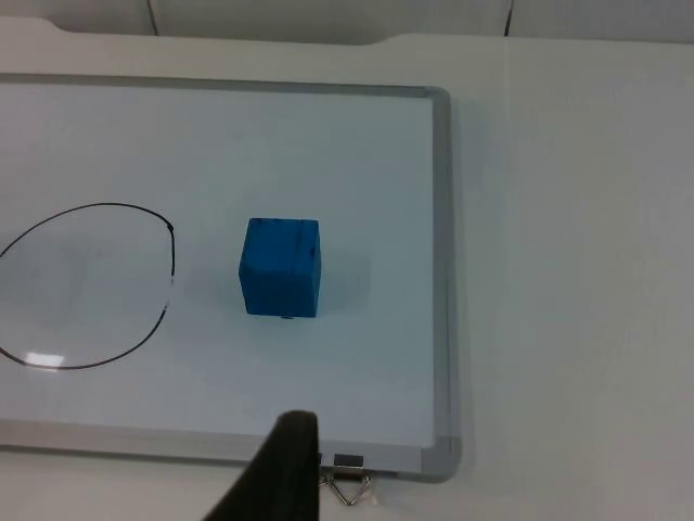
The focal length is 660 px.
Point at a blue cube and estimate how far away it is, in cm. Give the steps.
Pixel: (280, 268)
Endpoints: (279, 218), (279, 316)
Apparent span = 316 - 218 = 98 px
Physical span ≈ 6.9 cm
Depth = focal length · physical span / apparent span = 660 · 6.9 / 98 = 46.5 cm
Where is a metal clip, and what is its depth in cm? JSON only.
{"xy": [347, 478], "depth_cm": 40.3}
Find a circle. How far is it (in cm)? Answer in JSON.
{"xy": [88, 284], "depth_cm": 49.8}
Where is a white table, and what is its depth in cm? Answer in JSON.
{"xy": [575, 272], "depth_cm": 50.4}
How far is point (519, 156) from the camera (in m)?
0.592
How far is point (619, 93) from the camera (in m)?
0.648
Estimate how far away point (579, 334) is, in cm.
46.7
